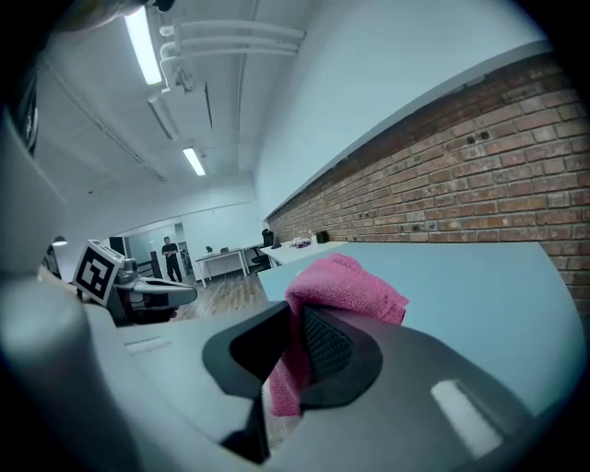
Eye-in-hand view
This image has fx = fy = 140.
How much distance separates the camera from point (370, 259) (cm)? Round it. 61 centimetres.
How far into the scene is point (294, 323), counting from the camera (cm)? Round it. 10 centimetres or so.
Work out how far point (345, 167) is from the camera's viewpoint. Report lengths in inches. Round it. The camera is 36 inches from point (345, 167).
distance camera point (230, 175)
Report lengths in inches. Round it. It's 142 inches away.
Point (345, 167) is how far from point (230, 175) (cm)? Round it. 374 centimetres
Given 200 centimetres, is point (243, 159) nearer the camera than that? No
